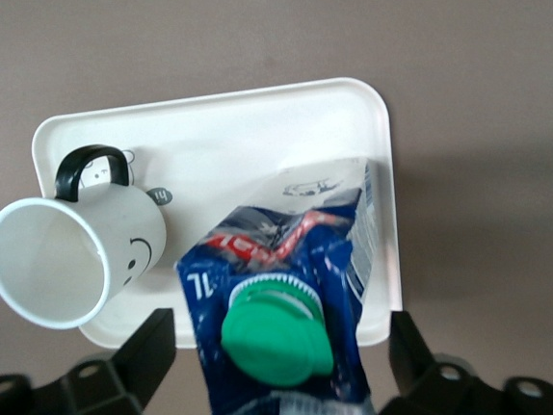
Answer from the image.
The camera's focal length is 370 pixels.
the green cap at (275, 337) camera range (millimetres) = 110
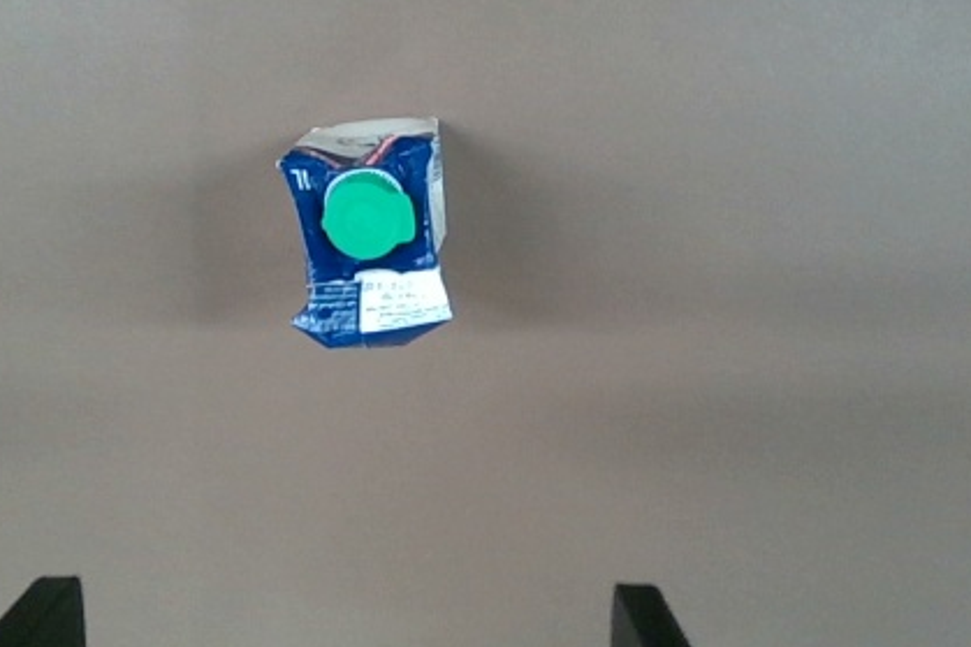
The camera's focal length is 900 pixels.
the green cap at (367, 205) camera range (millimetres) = 330
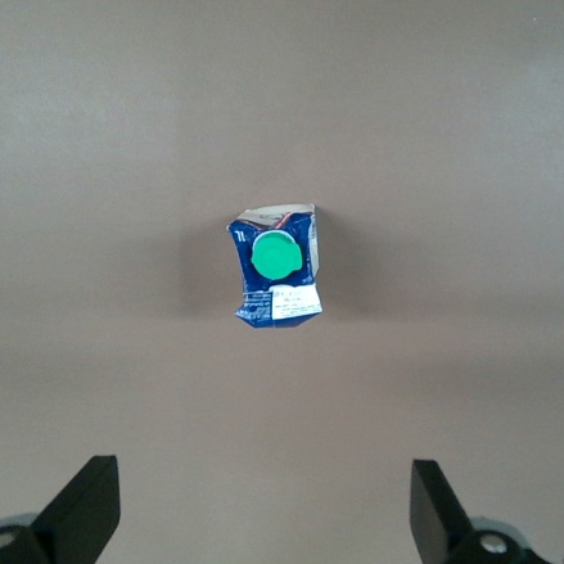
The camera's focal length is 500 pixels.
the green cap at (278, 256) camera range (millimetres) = 339
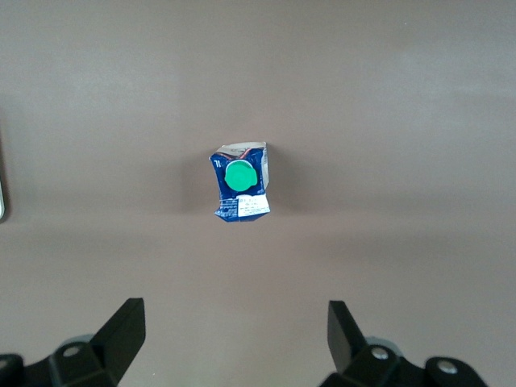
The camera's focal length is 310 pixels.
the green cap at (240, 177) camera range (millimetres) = 333
